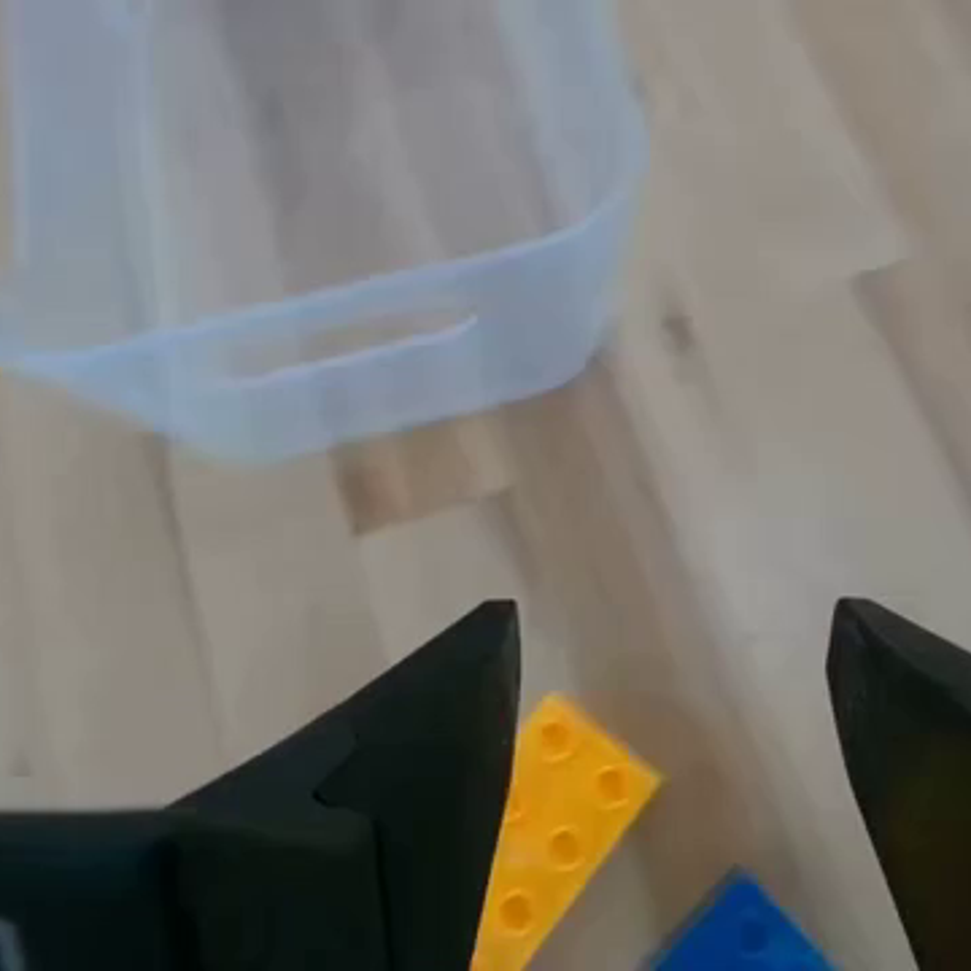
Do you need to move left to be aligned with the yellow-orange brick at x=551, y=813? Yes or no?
yes
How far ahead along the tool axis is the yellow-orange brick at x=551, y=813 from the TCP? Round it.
6 cm
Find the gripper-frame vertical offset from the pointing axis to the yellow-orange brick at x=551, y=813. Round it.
down: 8 cm
